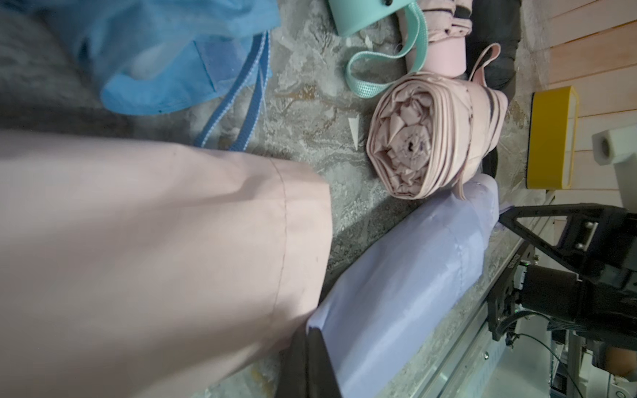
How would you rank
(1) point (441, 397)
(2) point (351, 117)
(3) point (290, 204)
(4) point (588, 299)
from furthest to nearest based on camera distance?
(4) point (588, 299) > (1) point (441, 397) > (2) point (351, 117) > (3) point (290, 204)

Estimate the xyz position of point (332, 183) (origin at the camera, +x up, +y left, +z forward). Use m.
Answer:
(0.008, -0.007, 0.142)

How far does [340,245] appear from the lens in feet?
0.490

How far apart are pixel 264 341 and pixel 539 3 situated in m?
0.577

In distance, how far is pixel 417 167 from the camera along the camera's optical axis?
0.136 meters

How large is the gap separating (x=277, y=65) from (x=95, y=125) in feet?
0.248

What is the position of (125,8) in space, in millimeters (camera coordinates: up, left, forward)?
(34, 37, 46)

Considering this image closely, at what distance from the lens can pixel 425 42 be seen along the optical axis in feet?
0.484

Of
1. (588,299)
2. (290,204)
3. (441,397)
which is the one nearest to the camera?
(290,204)

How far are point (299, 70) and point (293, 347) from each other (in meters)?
0.115

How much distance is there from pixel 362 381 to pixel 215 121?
0.382 ft

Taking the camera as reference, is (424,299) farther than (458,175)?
No

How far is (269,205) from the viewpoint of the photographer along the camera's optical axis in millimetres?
84

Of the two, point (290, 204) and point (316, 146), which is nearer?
point (290, 204)

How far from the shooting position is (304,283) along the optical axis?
97mm

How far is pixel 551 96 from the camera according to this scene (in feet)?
1.279

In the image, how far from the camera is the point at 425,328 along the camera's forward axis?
0.461 feet

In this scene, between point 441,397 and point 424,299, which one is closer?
point 424,299

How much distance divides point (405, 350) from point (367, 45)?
0.541 feet

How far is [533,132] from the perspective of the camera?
15.80 inches

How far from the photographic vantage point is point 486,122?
166mm

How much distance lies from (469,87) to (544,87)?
0.446m

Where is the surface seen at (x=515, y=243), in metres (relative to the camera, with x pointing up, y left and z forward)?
(-0.064, -0.303, 0.394)
